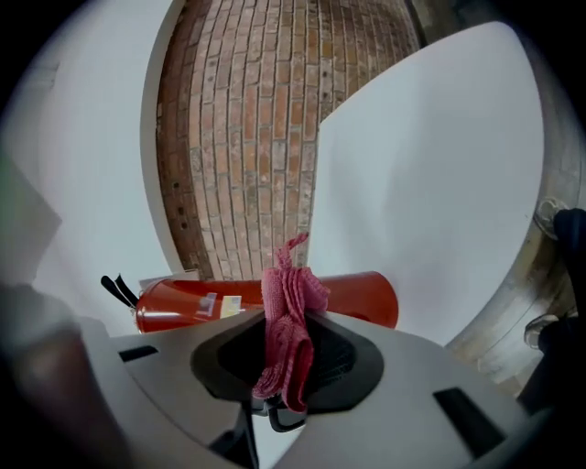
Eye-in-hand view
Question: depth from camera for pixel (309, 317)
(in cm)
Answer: approximately 8.9 cm

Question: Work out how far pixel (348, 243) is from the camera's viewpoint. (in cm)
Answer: approximately 33.1 cm

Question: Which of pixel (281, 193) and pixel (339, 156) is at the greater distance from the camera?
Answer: pixel (281, 193)

